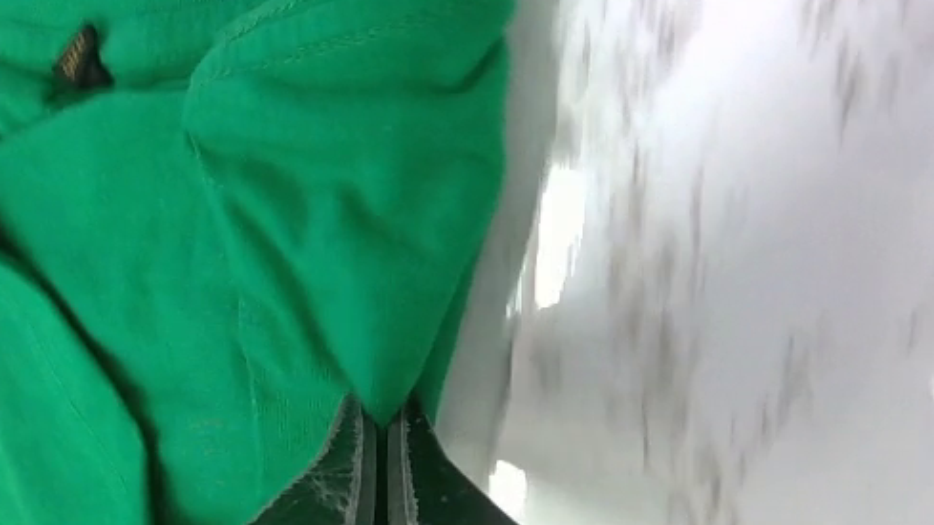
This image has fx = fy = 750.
Query: If the camera pans right, will the cloth at (170, 231) drift toward the middle of the frame?
Result: No.
Query: Suppose the cloth at (170, 231) and a cup placed at the exact middle of the image trade positions. Which way does the cloth at (170, 231) travel, left or right?
Result: Right.
